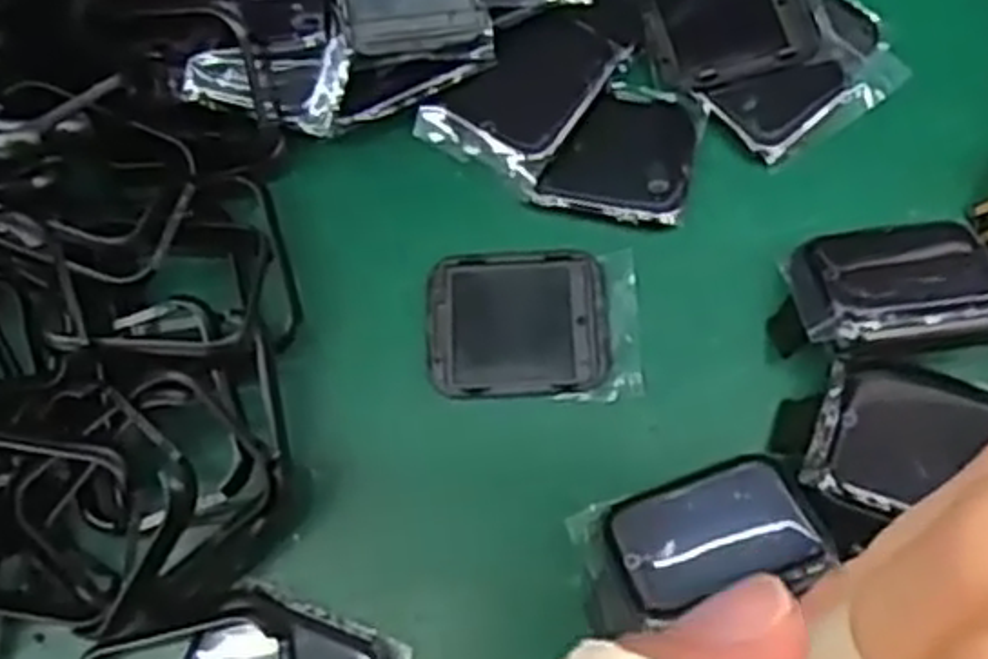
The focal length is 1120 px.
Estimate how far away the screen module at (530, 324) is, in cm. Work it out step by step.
Opposite edges: (428, 324), (608, 324)
Actual span: about 4.1 cm
Apparent span = 608 - 428 = 180 px
Depth = focal length * actual span / apparent span = 1120 * 4.1 / 180 = 25.5 cm
